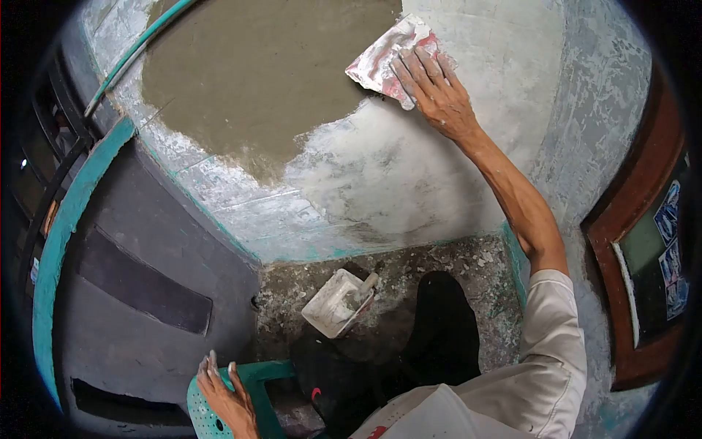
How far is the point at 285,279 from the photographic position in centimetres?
102.2

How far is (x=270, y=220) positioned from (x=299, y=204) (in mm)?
146

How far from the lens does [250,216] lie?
0.738 meters

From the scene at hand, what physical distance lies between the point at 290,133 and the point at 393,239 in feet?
1.931

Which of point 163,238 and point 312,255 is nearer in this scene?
point 163,238

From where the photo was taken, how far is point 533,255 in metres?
0.289

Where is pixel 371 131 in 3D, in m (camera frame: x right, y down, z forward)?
(0.043, -0.216, 0.495)

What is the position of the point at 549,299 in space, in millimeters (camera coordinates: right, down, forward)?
(266, 102, 205)

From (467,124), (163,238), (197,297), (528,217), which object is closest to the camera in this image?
(528,217)

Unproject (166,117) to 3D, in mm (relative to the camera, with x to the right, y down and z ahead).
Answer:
(-474, -270, 375)

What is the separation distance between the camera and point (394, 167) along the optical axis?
58.6 centimetres

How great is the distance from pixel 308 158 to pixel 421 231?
0.524 metres

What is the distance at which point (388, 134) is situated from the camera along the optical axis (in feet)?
1.650

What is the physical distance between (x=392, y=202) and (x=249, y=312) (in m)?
0.781

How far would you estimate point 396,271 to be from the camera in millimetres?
926

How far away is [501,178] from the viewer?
0.310m

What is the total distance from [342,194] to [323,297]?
0.428 metres

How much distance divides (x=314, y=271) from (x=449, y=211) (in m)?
0.639

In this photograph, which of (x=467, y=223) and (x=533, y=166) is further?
(x=467, y=223)

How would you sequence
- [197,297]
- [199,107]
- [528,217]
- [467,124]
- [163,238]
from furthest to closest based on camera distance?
[197,297] > [163,238] > [199,107] > [467,124] > [528,217]

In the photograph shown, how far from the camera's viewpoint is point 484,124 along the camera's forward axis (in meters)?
0.457

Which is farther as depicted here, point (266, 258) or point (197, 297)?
point (266, 258)

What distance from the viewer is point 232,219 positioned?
2.449 ft
